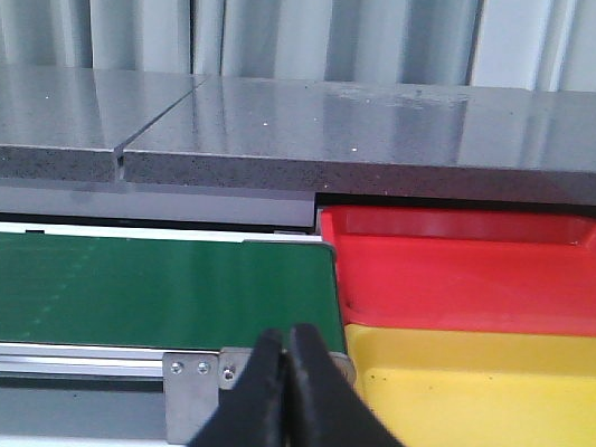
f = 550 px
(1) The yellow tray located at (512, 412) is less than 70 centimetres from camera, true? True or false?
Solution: True
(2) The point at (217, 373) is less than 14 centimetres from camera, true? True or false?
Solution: False
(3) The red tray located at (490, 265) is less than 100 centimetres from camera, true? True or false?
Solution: True
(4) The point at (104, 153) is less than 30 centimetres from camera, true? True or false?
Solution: False
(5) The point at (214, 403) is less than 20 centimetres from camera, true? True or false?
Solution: False
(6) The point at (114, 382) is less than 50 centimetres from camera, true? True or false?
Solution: True
